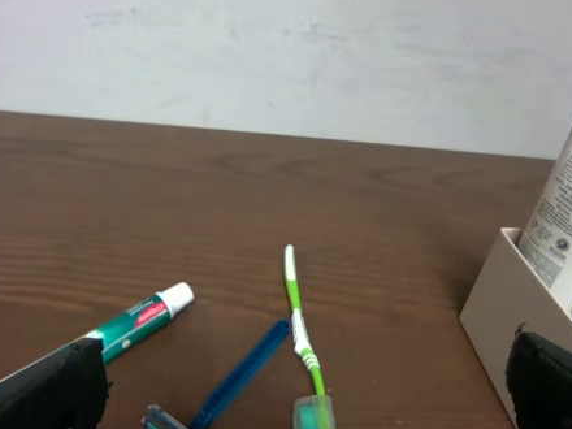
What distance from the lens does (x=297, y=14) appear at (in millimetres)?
526

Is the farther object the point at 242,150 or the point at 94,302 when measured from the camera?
the point at 242,150

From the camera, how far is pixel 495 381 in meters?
0.29

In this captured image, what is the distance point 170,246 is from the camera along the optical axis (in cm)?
38.7

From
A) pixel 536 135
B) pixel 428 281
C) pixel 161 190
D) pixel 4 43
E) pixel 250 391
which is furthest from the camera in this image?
pixel 536 135

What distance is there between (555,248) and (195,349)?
9.54 inches

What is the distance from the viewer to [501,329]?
0.29 metres

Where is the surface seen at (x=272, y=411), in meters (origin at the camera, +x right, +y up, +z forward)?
(-0.008, -0.122, 0.263)

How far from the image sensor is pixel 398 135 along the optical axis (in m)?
0.62

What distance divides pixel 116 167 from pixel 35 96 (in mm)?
198

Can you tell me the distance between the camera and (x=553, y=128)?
0.62m

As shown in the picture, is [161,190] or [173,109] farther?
[173,109]

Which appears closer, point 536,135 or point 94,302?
point 94,302

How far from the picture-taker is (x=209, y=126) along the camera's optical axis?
608 millimetres

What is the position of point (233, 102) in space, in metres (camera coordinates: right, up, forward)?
(-0.073, 0.157, 0.589)

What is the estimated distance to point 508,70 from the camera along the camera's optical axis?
57.1 centimetres

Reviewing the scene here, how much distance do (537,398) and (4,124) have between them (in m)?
0.65

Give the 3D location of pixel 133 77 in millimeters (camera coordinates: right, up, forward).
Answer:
(-204, 183, 566)

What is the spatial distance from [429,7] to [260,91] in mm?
243

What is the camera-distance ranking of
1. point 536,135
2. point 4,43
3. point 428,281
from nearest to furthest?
point 428,281, point 4,43, point 536,135

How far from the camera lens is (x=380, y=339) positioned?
1.051ft

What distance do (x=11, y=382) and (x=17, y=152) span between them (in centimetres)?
50.8

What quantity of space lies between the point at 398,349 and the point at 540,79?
48.1 centimetres
